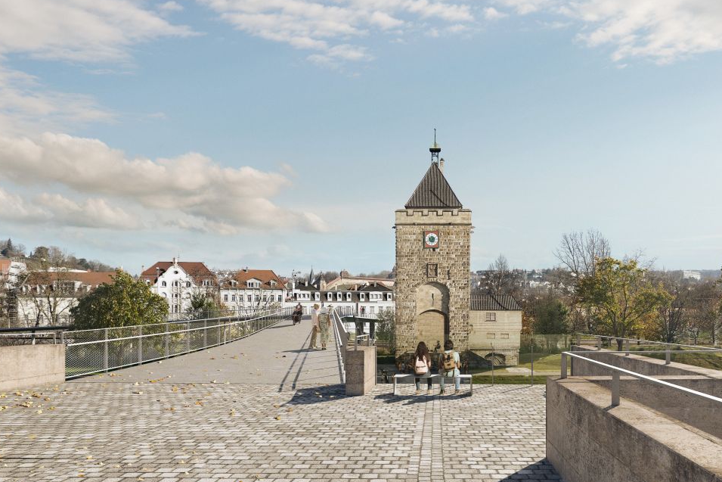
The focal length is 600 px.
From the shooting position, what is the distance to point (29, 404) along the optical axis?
44.1ft

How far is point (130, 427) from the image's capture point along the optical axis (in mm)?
11181

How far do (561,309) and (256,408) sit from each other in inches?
1933

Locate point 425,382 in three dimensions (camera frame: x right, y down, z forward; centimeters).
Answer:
(174, 381, 1608)

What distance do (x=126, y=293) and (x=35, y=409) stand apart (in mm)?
11184

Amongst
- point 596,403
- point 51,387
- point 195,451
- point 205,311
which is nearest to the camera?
point 596,403

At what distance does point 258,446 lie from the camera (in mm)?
9718

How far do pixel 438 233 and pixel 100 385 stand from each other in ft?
112

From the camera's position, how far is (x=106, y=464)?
8.74 metres

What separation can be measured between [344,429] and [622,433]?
634 cm

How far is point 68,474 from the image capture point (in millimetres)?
8252

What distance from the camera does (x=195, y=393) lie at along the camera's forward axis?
15.0 meters

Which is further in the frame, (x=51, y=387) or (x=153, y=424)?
(x=51, y=387)

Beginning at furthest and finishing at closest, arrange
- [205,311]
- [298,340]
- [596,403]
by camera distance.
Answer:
[205,311]
[298,340]
[596,403]

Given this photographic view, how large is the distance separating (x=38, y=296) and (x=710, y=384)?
66.7 m

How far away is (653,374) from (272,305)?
47883mm

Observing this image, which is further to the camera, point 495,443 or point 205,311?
point 205,311

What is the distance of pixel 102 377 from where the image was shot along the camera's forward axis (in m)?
17.3

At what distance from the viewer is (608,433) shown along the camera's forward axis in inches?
231

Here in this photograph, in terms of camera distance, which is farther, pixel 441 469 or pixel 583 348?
pixel 583 348

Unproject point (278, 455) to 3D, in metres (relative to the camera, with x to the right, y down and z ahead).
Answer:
(-1.23, 3.23, 9.15)

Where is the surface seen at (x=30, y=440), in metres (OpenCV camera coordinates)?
(-5.44, 3.29, 10.26)

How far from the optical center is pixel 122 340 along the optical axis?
19.2m
